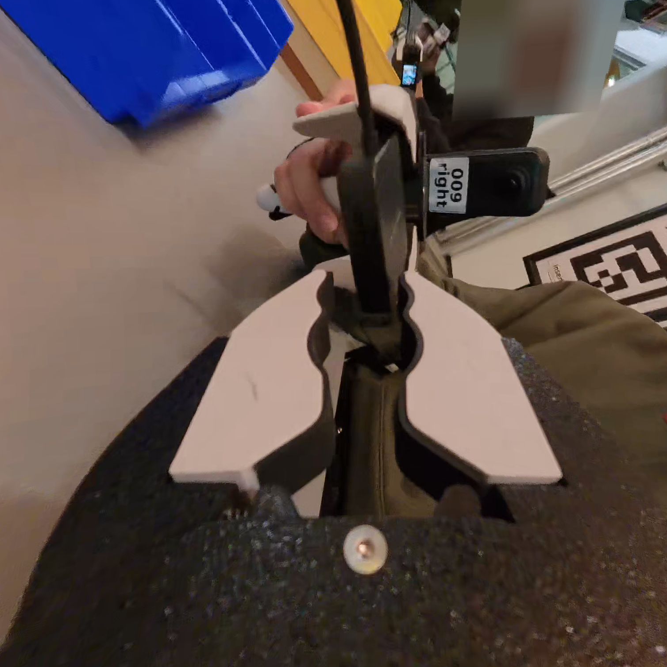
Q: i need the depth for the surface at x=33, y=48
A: 24.7 cm
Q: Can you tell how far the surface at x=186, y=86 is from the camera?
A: 27.7 cm
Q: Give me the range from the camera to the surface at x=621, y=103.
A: 298.2 cm
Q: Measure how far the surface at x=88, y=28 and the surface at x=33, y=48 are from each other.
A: 5.2 cm
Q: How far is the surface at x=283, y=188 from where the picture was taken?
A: 23.9 cm
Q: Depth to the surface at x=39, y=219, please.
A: 22.3 cm
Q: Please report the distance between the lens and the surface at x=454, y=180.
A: 24.6 cm
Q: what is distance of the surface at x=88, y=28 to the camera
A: 22.7 cm
